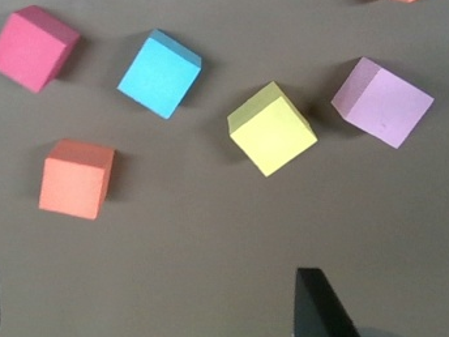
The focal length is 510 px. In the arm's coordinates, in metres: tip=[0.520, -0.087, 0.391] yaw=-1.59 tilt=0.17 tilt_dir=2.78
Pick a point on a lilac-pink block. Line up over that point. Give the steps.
Lilac-pink block: at (376, 99)
Where the gripper would land: (187, 81)
Error right in the picture: about 0.182 m
Error up in the picture: about -0.020 m
Picture right, in the arm's axes = (cos(yaw), sin(yaw)) = (cos(-1.59), sin(-1.59)) = (-0.019, -1.000)
Picture up, in the arm's axes = (-sin(yaw), cos(yaw)) = (1.000, -0.019)
Move = error right * picture right + error up * picture up = 0.182 * (-0.019, -1.000) + (-0.020) * (1.000, -0.019) = (-0.023, -0.182) m
New position = tip + move = (0.520, -0.087) + (-0.023, -0.182) = (0.497, -0.269) m
Distance to move = sqrt((-0.023)^2 + (-0.182)^2) = 0.183 m
Already lined up (within 0.02 m)? 0.183 >= 0.02, so no
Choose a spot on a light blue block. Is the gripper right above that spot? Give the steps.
Light blue block: at (165, 69)
Where the gripper would land: (187, 81)
Error right in the picture: about -0.021 m
Error up in the picture: about 0.013 m
Picture right, in the arm's axes = (cos(yaw), sin(yaw)) = (cos(-1.59), sin(-1.59)) = (-0.019, -1.000)
Picture up, in the arm's axes = (-sin(yaw), cos(yaw)) = (1.000, -0.019)
Move = error right * picture right + error up * picture up = -0.021 * (-0.019, -1.000) + 0.013 * (1.000, -0.019) = (0.013, 0.021) m
New position = tip + move = (0.520, -0.087) + (0.013, 0.021) = (0.533, -0.066) m
Distance to move = sqrt(0.013^2 + 0.021^2) = 0.025 m
Lined up (within 0.02 m)? 0.025 >= 0.02, so no
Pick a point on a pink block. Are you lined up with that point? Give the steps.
Pink block: at (34, 45)
Where the gripper would land: (187, 81)
Error right in the picture: about -0.147 m
Error up in the picture: about 0.038 m
Picture right, in the arm's axes = (cos(yaw), sin(yaw)) = (cos(-1.59), sin(-1.59)) = (-0.019, -1.000)
Picture up, in the arm's axes = (-sin(yaw), cos(yaw)) = (1.000, -0.019)
Move = error right * picture right + error up * picture up = -0.147 * (-0.019, -1.000) + 0.038 * (1.000, -0.019) = (0.041, 0.146) m
New position = tip + move = (0.520, -0.087) + (0.041, 0.146) = (0.561, 0.059) m
Distance to move = sqrt(0.041^2 + 0.146^2) = 0.152 m
Lined up (within 0.02 m)? 0.152 >= 0.02, so no
